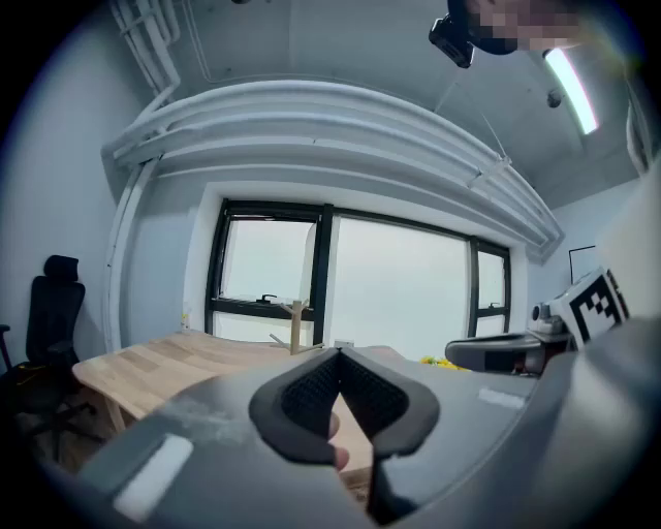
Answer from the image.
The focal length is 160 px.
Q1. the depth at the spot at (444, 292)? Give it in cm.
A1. ~138.0 cm

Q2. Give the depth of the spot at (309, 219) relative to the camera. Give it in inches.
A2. ~48.3 in

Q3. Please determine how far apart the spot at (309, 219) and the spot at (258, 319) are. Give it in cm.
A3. ~90.5 cm

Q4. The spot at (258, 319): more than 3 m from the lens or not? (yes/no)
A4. No

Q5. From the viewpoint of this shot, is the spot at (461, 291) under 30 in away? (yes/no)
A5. No

